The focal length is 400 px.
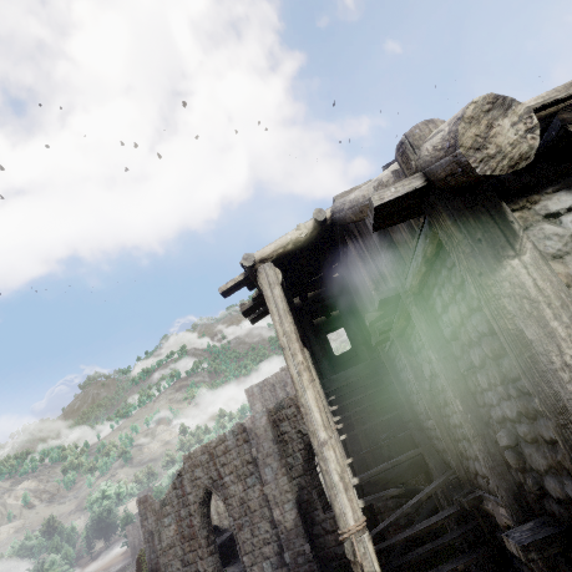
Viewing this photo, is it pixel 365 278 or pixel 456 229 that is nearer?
pixel 456 229

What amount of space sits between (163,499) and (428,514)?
604 inches

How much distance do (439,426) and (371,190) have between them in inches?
171

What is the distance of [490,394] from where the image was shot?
4005mm

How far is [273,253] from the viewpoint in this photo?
8.82 meters

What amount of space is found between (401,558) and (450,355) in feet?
13.6

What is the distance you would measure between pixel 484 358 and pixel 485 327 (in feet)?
1.48

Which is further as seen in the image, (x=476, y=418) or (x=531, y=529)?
(x=476, y=418)

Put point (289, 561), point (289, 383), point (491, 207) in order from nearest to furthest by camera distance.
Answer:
point (491, 207)
point (289, 561)
point (289, 383)

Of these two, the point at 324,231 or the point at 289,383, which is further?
the point at 289,383

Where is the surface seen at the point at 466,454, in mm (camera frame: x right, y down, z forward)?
(2767, 2521, 6102)

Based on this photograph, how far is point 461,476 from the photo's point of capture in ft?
21.7

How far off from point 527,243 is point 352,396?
977cm

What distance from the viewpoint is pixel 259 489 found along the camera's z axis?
1987 centimetres

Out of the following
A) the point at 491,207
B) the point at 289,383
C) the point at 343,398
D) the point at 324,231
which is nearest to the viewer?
the point at 491,207

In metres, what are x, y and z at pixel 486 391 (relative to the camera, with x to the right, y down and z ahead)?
(2.09, 1.08, 4.08)

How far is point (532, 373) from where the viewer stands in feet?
8.53

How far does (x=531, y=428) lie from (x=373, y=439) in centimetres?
861

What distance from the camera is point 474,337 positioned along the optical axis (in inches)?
152

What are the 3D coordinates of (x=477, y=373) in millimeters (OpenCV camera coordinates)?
(2033, 904, 4133)

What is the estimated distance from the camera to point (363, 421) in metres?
11.6

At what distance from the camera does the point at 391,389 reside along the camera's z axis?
427 inches

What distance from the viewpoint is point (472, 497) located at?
5.90 m
